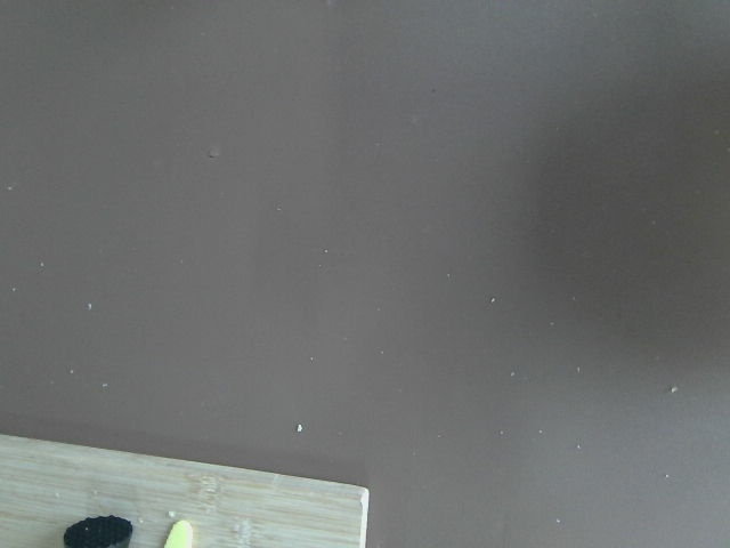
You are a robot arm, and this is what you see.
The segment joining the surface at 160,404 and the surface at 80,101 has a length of 184 mm.
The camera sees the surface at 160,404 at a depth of 305 mm.
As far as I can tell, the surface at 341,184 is 288 mm from the camera.
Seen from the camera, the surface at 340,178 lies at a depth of 288 mm.
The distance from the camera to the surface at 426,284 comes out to 282 mm.
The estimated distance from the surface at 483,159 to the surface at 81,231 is 234 mm.
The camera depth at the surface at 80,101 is 310 mm.
